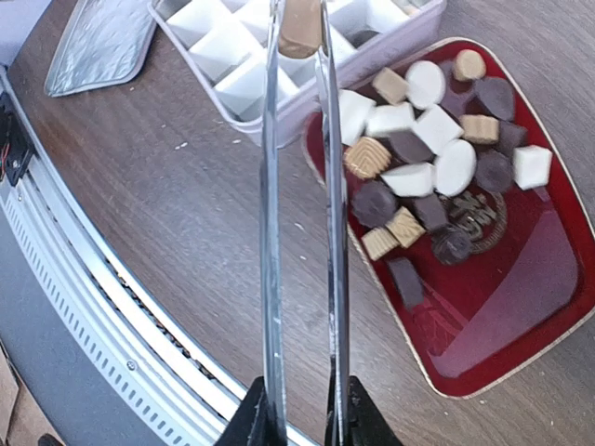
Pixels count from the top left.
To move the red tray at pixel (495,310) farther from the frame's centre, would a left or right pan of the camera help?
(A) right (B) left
(B) left
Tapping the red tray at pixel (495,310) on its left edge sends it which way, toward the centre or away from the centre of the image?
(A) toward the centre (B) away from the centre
(B) away from the centre
